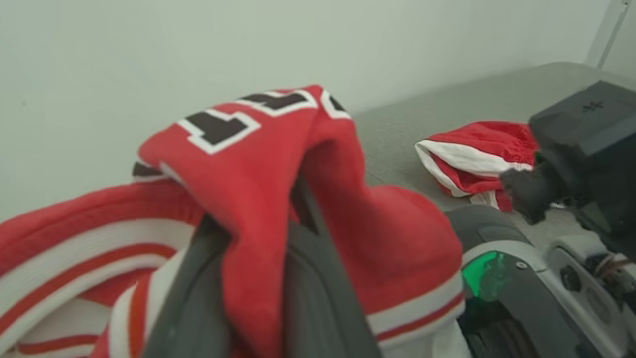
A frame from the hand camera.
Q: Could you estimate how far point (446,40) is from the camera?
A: The z-distance from the camera to point (446,40) is 101.4 cm.
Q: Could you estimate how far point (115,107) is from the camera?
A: The z-distance from the camera to point (115,107) is 52.1 cm.
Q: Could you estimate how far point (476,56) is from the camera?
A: The z-distance from the camera to point (476,56) is 116.5 cm.
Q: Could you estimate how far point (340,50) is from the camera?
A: The z-distance from the camera to point (340,50) is 77.2 cm.
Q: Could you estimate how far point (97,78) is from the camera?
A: The z-distance from the camera to point (97,78) is 48.7 cm.
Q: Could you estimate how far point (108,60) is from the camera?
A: The z-distance from the camera to point (108,60) is 48.6 cm.
